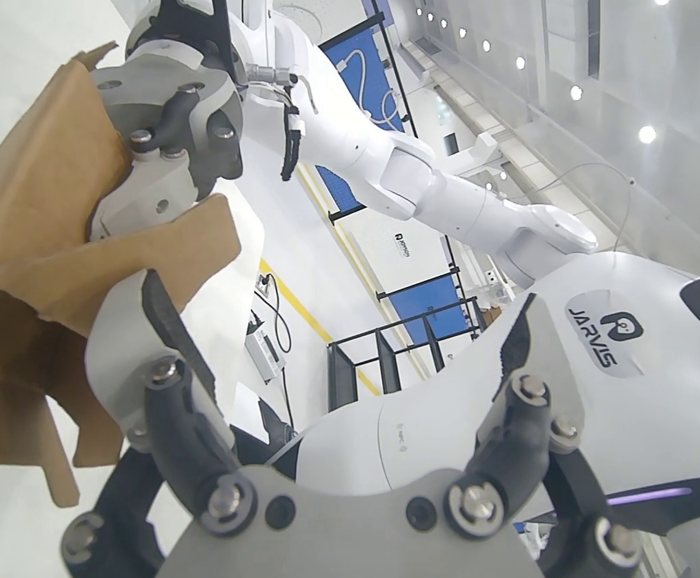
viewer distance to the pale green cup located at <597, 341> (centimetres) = No pale green cup visible.
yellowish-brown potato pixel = Not in view.
